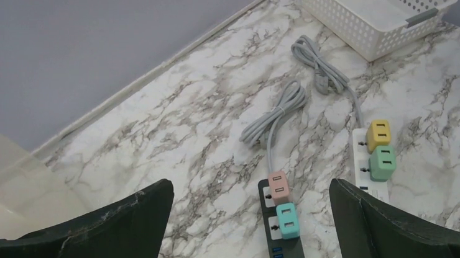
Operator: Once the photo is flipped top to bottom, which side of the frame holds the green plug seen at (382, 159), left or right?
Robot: right
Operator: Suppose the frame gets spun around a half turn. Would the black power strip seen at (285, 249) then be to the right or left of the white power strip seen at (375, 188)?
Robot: right
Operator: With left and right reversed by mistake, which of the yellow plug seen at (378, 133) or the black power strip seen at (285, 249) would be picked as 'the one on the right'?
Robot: the black power strip
